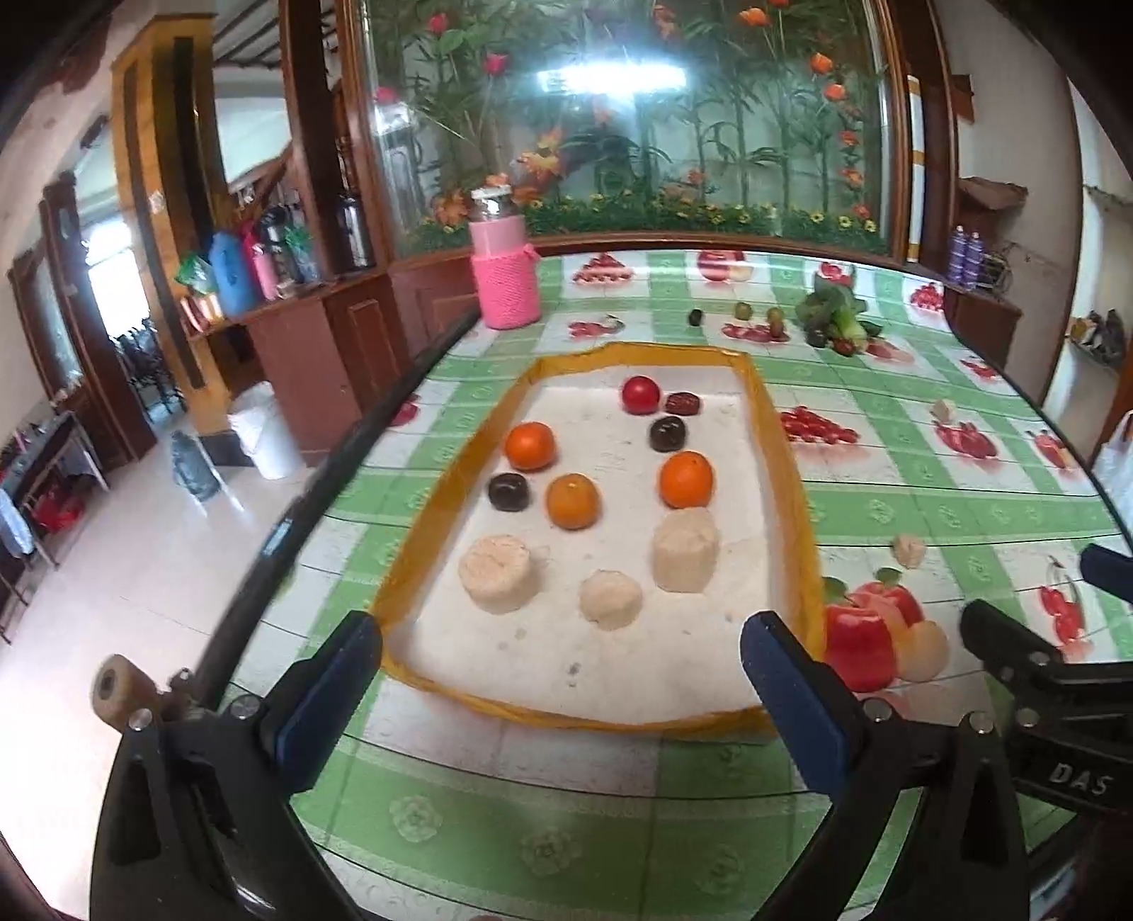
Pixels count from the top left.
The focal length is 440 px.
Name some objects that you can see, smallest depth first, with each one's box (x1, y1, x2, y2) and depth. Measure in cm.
beige root vegetable chunk: [651, 507, 720, 593], 19.3 cm
beige root vegetable chunk: [579, 570, 643, 631], 19.3 cm
beige root vegetable chunk: [458, 535, 539, 614], 19.7 cm
orange citrus fruit: [657, 451, 714, 509], 23.9 cm
orange citrus fruit: [545, 473, 601, 530], 23.9 cm
dark round fruit: [487, 473, 531, 512], 26.0 cm
orange citrus fruit: [503, 422, 557, 471], 27.9 cm
dark round fruit: [649, 416, 687, 453], 28.9 cm
dried red date: [664, 392, 702, 416], 32.4 cm
red round fruit: [621, 375, 661, 415], 32.5 cm
pink thermos bottle: [469, 186, 541, 329], 45.8 cm
blue plastic jug: [209, 231, 261, 318], 118.7 cm
white bucket: [228, 382, 303, 480], 146.8 cm

